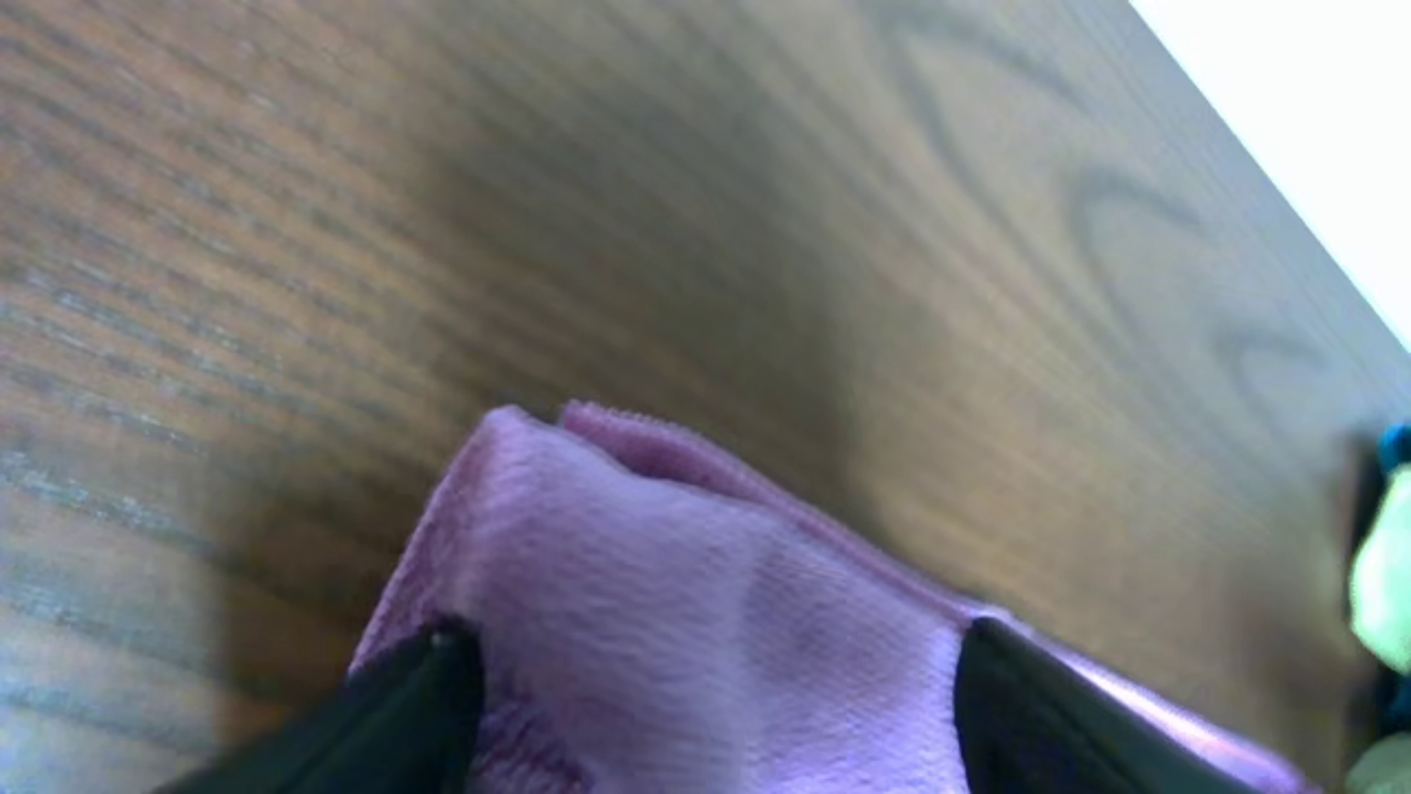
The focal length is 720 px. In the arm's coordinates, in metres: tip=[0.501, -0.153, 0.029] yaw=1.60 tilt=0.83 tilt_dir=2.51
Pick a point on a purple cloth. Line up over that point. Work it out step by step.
Purple cloth: at (722, 651)
Spot straight below the gripper: (643, 634)
Offset right in the image ≈ 0.016 m
Offset up in the image ≈ -0.003 m
Image right, in the arm's axes = (cos(yaw), sin(yaw)) = (cos(1.60), sin(1.60)) = (-0.029, 1.000)
Image up, in the arm's axes = (-sin(yaw), cos(yaw)) = (-1.000, -0.029)
Move = offset right × image right + offset up × image up = 0.016 × (-0.029, 1.000) + (-0.003) × (-1.000, -0.029) = (0.003, 0.016) m
New position = tip + move = (0.501, -0.153) + (0.003, 0.016) = (0.504, -0.137) m
Distance to move = √(0.003² + 0.016²) = 0.016 m
Lined up before moving (within 0.02 m)? 0.016 < 0.02, so yes
